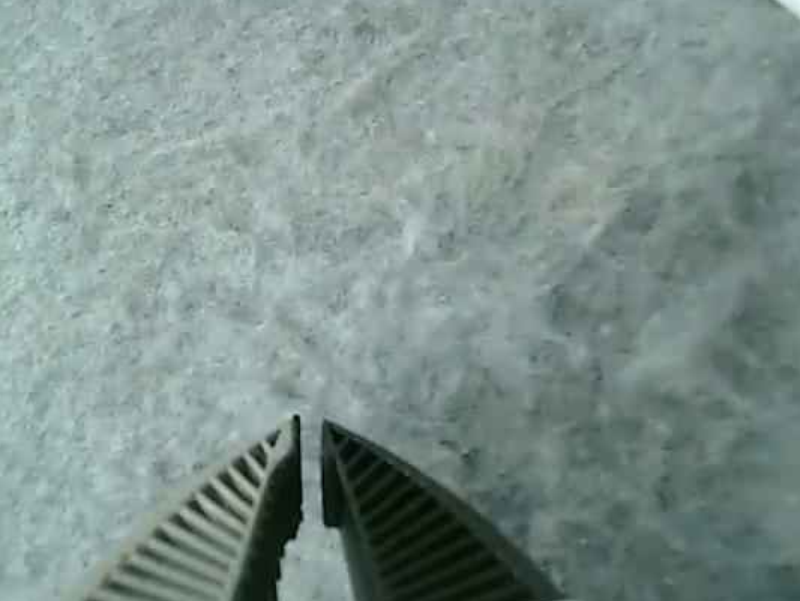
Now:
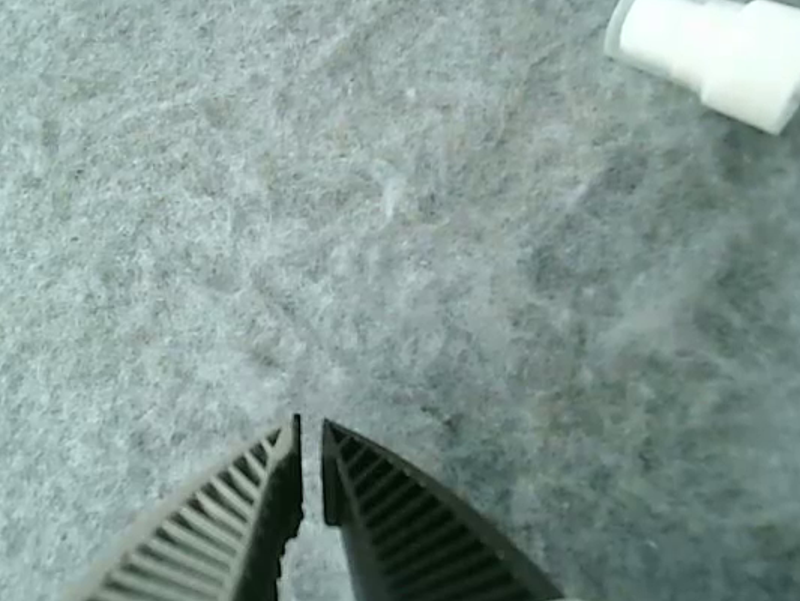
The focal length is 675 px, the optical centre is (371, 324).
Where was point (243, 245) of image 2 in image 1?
[267, 279]
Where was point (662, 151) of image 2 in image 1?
[677, 192]
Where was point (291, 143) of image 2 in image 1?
[314, 181]
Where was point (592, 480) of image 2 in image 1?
[609, 516]
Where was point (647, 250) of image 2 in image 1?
[663, 289]
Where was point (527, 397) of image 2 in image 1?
[544, 432]
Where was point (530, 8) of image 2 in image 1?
[547, 54]
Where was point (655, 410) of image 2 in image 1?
[672, 448]
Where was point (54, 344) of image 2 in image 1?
[80, 373]
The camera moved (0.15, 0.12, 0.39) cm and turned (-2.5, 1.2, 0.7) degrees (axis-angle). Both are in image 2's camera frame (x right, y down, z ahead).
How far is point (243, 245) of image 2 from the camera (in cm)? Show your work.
Match in image 1: (267, 279)
Lens distortion: small
Corrected for the turn = (267, 279) rotated by (2.5, -1.2, -0.7) degrees = (251, 250)
Shift in x = 251 − 243 = 8 px, too small to triangulate
Estimated depth ≈ 19.4 cm
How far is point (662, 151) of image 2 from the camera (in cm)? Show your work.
Match in image 1: (677, 192)
Lens distortion: small
Corrected for the turn = (677, 192) rotated by (2.5, -1.2, -0.7) degrees = (661, 159)
Shift in y = 159 − 151 = 8 px, too small to triangulate
Estimated depth ≈ 16.2 cm
